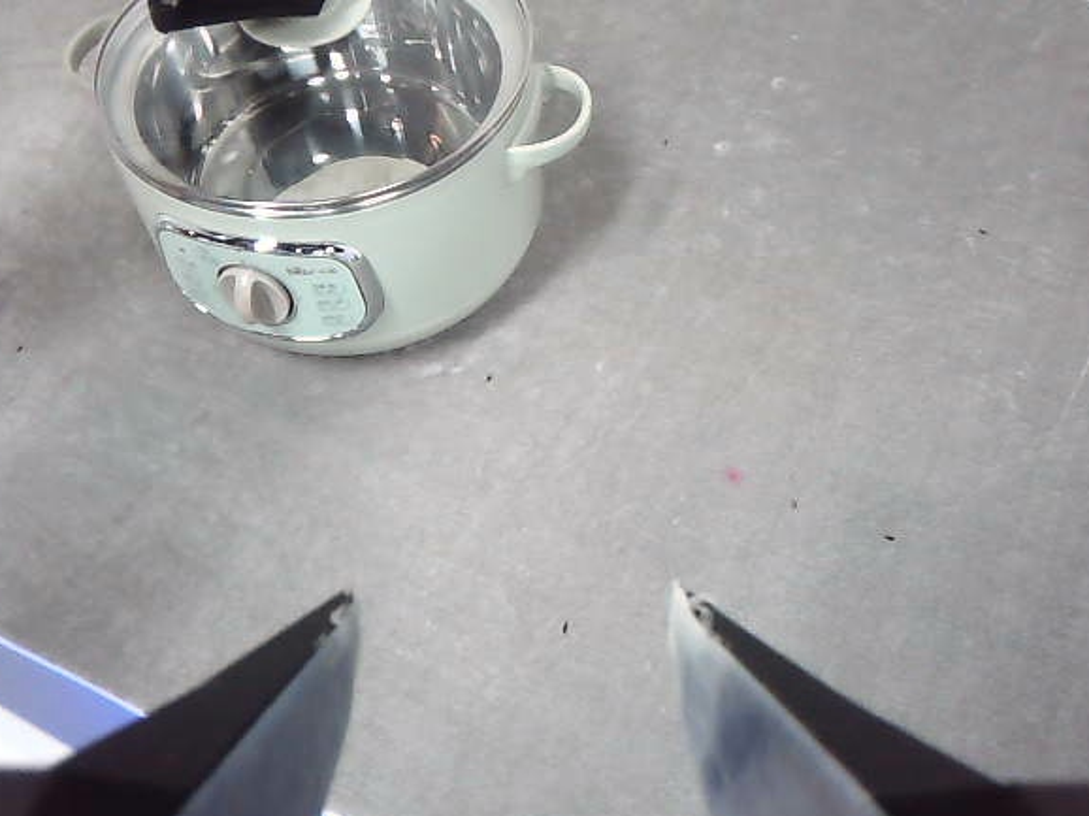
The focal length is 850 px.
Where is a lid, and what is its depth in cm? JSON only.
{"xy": [345, 108], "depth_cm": 55.6}
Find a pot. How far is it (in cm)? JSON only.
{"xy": [332, 174], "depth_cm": 57.5}
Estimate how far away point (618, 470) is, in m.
0.49
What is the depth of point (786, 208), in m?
0.58
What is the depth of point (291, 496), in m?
0.49
